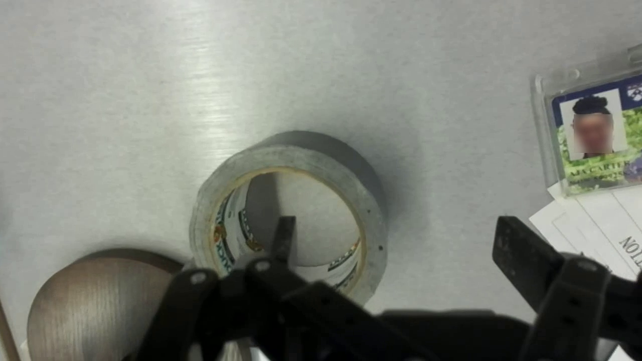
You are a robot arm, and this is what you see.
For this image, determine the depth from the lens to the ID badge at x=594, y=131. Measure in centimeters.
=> Approximately 17.8 cm.
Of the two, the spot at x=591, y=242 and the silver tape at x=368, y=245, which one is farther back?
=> The spot at x=591, y=242.
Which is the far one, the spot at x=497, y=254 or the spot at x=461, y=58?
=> The spot at x=461, y=58.
